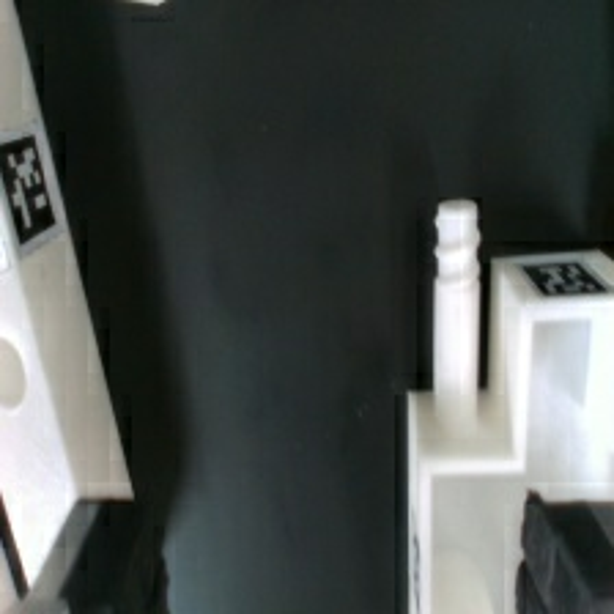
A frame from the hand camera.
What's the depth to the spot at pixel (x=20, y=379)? Around 15.6 centimetres.
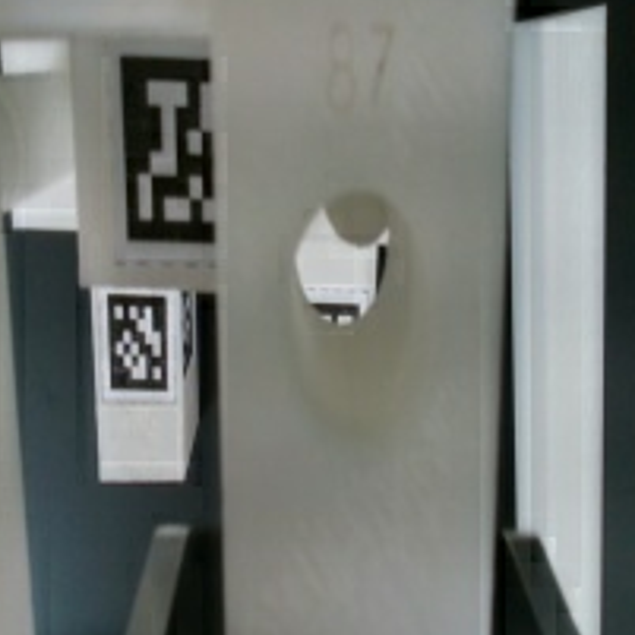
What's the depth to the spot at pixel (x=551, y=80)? Around 16.3 centimetres.
